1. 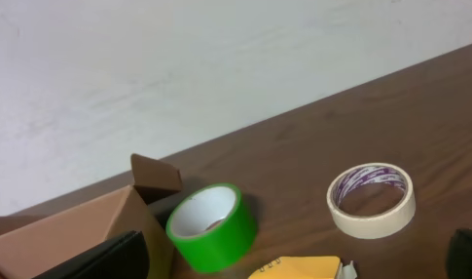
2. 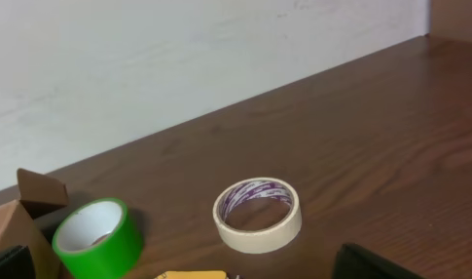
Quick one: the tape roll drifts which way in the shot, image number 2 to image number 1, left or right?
Right.
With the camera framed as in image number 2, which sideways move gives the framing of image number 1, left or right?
Left.
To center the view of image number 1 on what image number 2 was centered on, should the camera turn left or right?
Right.
